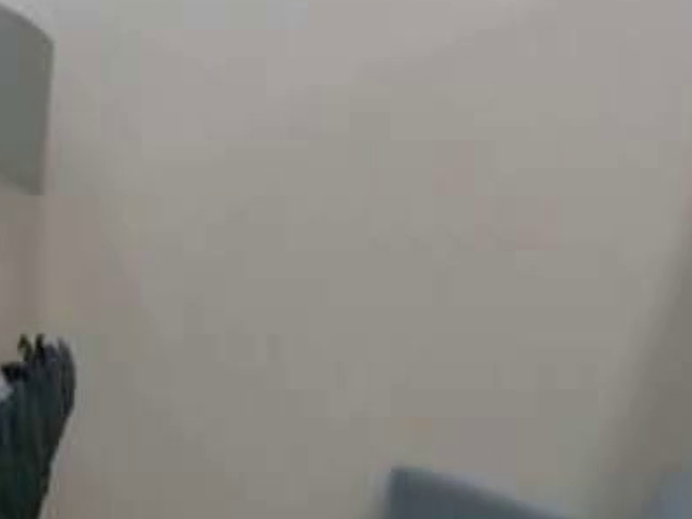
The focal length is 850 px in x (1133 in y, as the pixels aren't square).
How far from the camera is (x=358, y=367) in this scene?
201.2 cm

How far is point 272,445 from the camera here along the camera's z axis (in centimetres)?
197.6

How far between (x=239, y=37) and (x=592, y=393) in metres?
1.077

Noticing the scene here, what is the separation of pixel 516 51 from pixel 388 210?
44.1 cm

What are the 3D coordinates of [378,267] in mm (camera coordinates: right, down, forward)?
(77, 18, 2044)

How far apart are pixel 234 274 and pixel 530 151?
29.90 inches

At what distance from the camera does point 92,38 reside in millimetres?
2066

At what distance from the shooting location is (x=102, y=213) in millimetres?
2020

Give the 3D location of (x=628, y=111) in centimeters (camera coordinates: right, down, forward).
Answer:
(70.5, -27.2, 213.0)

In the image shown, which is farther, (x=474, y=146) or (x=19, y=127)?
(x=474, y=146)

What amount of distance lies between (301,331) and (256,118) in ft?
1.317

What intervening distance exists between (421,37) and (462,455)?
30.55 inches

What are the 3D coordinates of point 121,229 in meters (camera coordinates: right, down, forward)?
(-0.533, -0.050, 2.018)

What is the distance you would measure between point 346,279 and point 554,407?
556 mm

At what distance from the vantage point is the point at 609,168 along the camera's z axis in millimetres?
2109

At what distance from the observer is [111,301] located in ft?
6.544

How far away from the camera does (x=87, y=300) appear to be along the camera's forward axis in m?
1.992

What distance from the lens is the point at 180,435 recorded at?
1.965 metres

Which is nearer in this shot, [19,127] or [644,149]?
[19,127]

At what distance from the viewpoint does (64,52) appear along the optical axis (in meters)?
2.058
